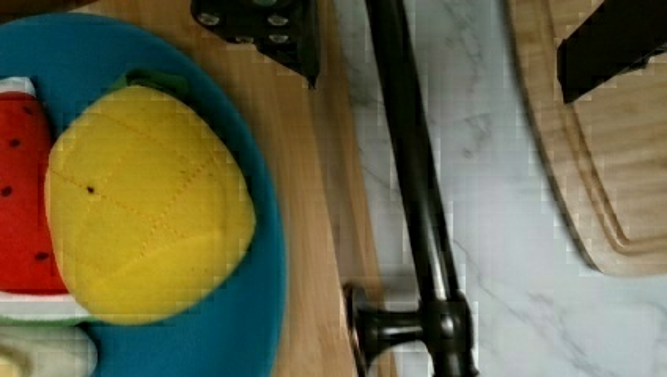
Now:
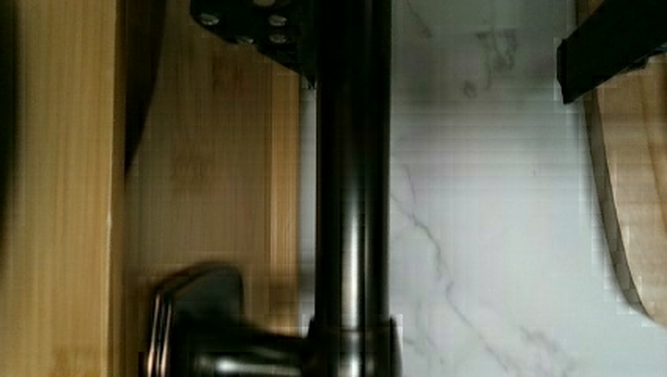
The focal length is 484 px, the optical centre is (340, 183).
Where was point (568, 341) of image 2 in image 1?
[557, 296]
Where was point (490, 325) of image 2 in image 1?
[508, 296]
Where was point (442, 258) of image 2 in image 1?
[471, 259]
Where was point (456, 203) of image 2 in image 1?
[473, 224]
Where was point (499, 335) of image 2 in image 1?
[515, 300]
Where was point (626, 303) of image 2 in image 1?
[586, 266]
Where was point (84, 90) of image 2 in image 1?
[311, 205]
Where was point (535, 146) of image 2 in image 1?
[514, 181]
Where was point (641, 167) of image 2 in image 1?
[576, 185]
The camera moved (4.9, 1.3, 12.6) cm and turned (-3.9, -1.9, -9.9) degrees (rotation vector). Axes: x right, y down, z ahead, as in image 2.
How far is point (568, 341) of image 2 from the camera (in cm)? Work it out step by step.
Match in image 1: (557, 296)
Lens distortion: small
Without the rotation = (557, 296) rotated by (3.9, 1.9, 9.9) degrees = (553, 300)
Shift in y = 300 - 341 = -41 px
Pixels from centre = 300 - 183 = 117 px
Depth = (focal length * move down - pixels from centre * move ahead) / shift = (484 * 1.3 - 117 * 12.6) / (-41) = (629.2 - 1474.2) / (-41) = -845 / (-41) = 20.6 cm
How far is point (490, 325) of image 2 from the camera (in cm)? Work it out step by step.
Match in image 1: (508, 296)
Lens distortion: small
Without the rotation = (508, 296) rotated by (3.9, 1.9, 9.9) degrees = (504, 291)
Shift in y = 291 - 325 = -34 px
Pixels from centre = 291 - 183 = 108 px
Depth = (focal length * move down - pixels from centre * move ahead) / shift = (484 * 1.3 - 108 * 12.6) / (-34) = (629.2 - 1360.8) / (-34) = -731.6 / (-34) = 21.5 cm
